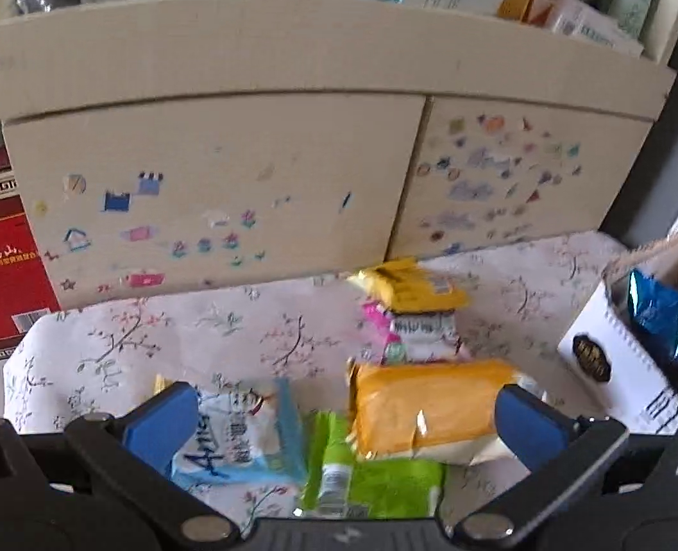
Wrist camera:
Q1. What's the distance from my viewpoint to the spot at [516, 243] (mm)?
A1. That's 437 mm.

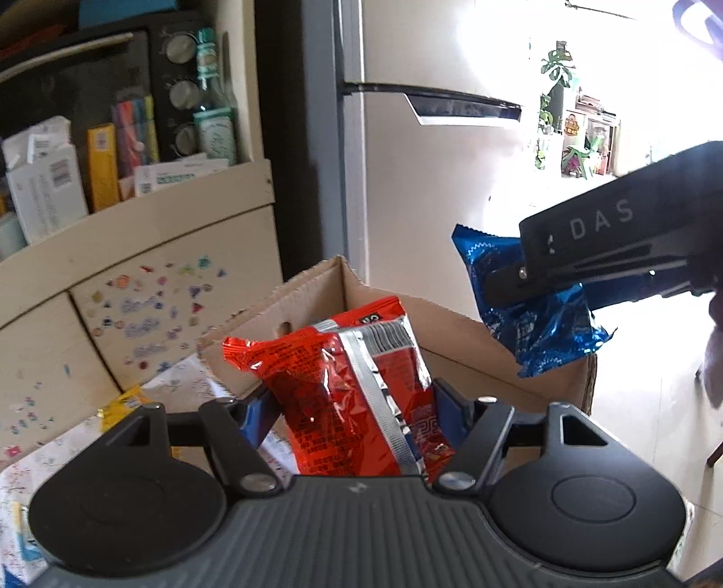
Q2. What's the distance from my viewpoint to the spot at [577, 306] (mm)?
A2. That's 119 mm.

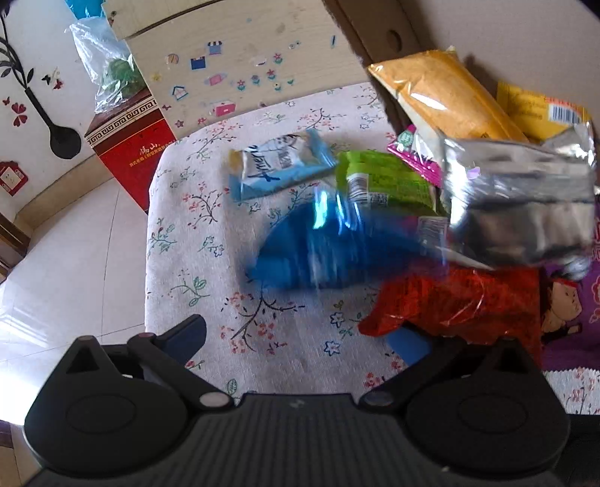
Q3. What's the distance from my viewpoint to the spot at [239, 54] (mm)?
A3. That's 246 mm.

